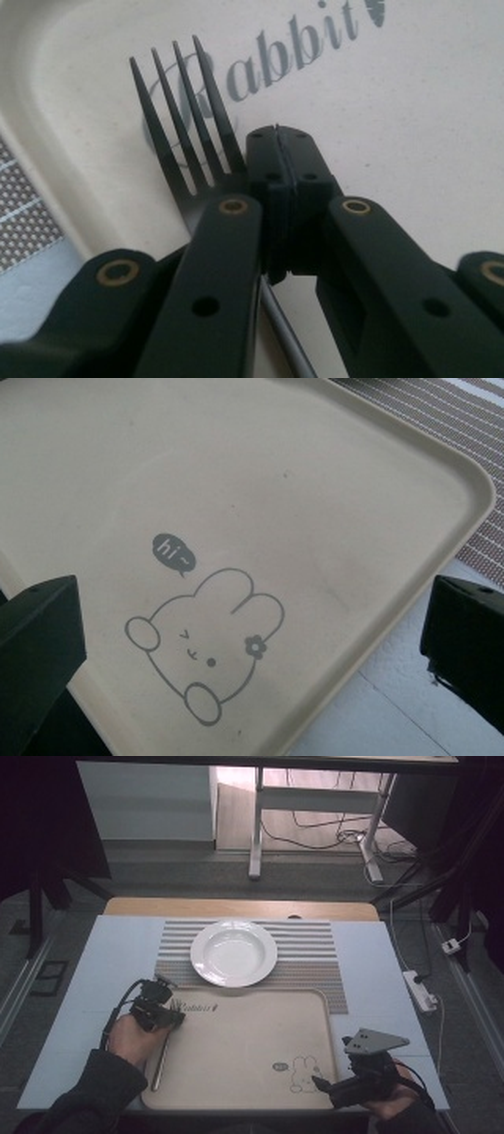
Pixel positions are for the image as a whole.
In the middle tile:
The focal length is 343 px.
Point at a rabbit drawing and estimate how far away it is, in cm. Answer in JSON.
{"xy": [205, 641], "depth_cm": 17.7}
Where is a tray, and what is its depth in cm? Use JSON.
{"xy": [281, 473], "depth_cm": 23.0}
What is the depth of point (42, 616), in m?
0.071
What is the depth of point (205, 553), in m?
0.202
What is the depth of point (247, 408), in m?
0.262
